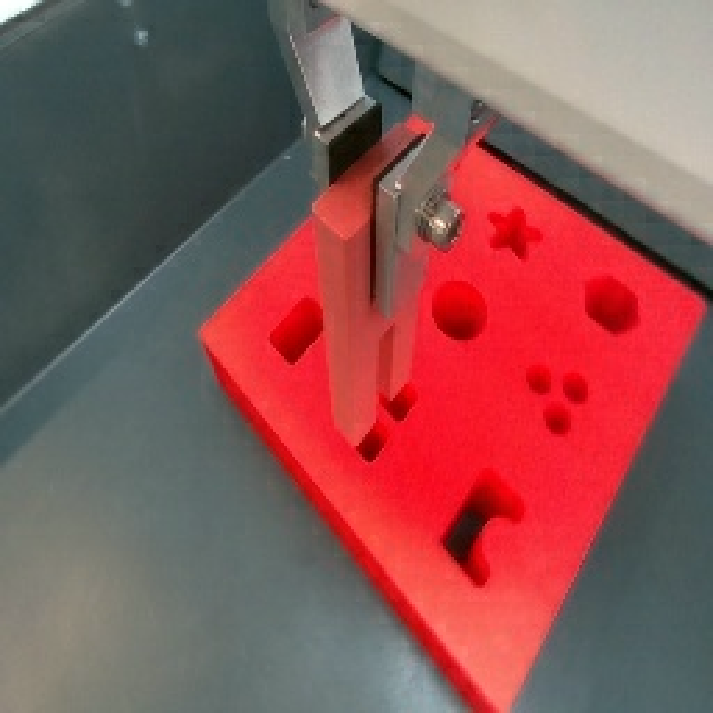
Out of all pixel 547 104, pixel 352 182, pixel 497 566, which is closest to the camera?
pixel 547 104

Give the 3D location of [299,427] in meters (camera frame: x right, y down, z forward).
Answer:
(-0.028, 0.030, 0.246)

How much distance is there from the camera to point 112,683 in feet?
0.790

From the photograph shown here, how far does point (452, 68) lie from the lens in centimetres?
7.7

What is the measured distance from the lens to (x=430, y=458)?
23.5 centimetres

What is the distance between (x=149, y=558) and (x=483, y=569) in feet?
0.652

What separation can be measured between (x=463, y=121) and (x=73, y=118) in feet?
0.994

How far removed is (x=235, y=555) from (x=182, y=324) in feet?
0.482

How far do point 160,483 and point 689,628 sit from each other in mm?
322

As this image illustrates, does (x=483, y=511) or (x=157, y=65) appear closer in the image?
(x=483, y=511)

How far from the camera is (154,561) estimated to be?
10.52 inches

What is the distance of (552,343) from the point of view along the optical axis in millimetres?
261

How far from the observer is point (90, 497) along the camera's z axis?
286mm

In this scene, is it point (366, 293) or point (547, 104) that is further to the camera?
point (366, 293)

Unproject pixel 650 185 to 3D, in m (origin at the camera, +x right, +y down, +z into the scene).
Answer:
(0.044, -0.019, 0.063)

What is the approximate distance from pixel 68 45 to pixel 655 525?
17.12 inches

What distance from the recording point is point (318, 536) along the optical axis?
26.9 centimetres

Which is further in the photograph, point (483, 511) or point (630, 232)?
point (630, 232)

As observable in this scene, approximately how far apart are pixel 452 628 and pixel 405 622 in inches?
1.91

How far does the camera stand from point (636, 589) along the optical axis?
24.9cm

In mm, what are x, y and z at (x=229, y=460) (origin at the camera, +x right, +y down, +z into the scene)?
(-80, 53, 292)

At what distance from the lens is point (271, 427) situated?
247 mm

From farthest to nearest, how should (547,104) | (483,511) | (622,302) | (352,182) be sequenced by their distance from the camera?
(622,302)
(483,511)
(352,182)
(547,104)
